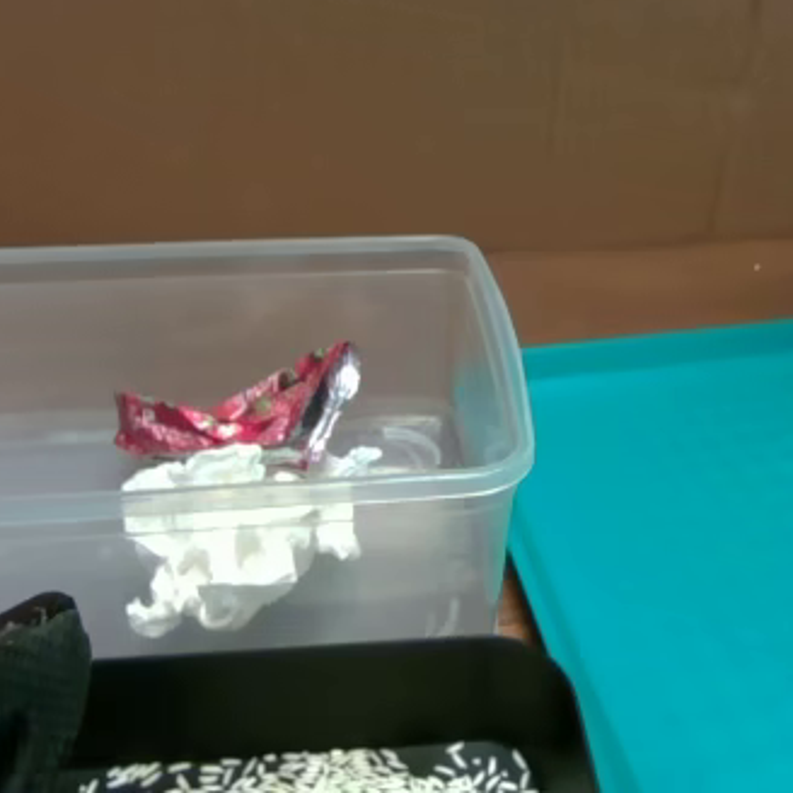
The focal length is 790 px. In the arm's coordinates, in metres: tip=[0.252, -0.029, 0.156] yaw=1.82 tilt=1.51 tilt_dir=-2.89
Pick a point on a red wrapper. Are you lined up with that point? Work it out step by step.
Red wrapper: at (279, 414)
Spot straight below the gripper: below the image
Error right in the image ≈ -0.076 m
Error up in the image ≈ 0.205 m
Image right, in the arm's axes = (cos(yaw), sin(yaw)) = (cos(1.82), sin(1.82)) = (-0.247, 0.969)
Image up, in the arm's axes = (-sin(yaw), cos(yaw)) = (-0.969, -0.247)
Move = error right × image right + error up × image up = -0.076 × (-0.247, 0.969) + 0.205 × (-0.969, -0.247) = (-0.180, -0.124) m
Goal = tip + move = (0.252, -0.029) + (-0.180, -0.124) = (0.072, -0.153) m
Length of the move = √((-0.180)² + (-0.124)²) = 0.219 m
Lined up (within 0.02 m)? 0.219 ≥ 0.02, so no
